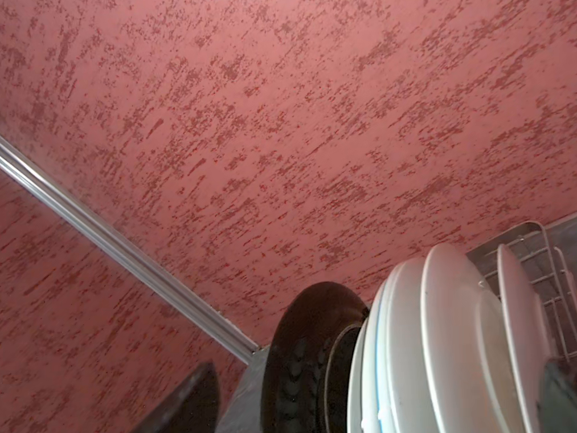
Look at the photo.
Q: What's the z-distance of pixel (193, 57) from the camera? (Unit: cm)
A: 56.9 centimetres
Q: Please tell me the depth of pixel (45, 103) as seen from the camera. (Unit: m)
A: 0.776 metres
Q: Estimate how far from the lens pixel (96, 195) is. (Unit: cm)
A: 90.7 centimetres
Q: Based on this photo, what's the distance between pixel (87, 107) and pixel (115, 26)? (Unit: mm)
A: 185 millimetres
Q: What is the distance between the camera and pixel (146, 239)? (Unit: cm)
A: 93.9 centimetres
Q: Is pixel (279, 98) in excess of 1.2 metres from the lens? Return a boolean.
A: false
